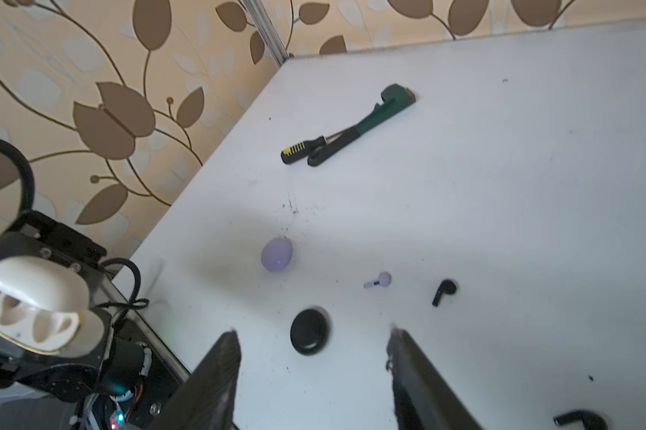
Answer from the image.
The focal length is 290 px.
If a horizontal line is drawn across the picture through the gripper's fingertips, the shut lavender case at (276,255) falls above it.
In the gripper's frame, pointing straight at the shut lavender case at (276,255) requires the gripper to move down.
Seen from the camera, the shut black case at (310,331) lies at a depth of 14 inches.
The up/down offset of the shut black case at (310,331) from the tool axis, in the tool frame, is 9 inches down.
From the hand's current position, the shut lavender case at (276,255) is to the left.
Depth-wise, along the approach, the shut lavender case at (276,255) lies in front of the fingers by 11 inches.
